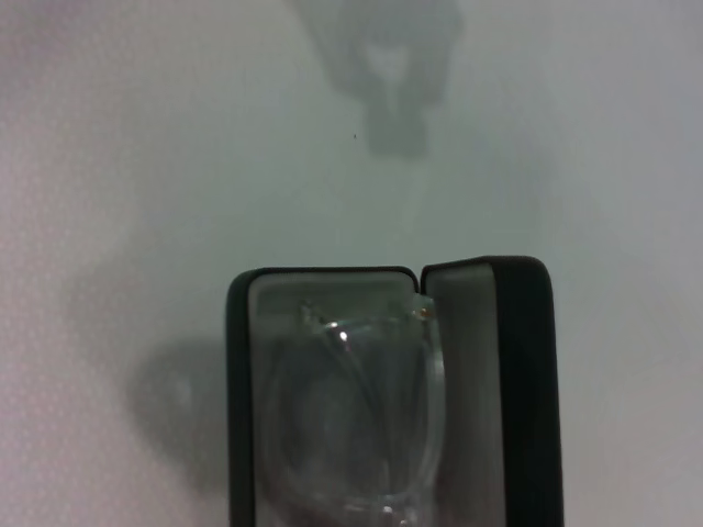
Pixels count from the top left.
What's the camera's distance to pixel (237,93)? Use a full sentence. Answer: The z-distance from the camera to pixel (237,93) is 25.5 cm.
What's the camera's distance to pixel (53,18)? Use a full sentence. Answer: The z-distance from the camera to pixel (53,18) is 22.1 cm.
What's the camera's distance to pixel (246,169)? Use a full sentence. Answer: The z-distance from the camera to pixel (246,169) is 25.2 cm.
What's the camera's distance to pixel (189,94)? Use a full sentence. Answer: The z-distance from the camera to pixel (189,94) is 24.4 cm.
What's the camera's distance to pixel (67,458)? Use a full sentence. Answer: The z-distance from the camera to pixel (67,458) is 20.6 cm.
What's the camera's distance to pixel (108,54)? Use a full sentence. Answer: The z-distance from the camera to pixel (108,54) is 23.0 cm.
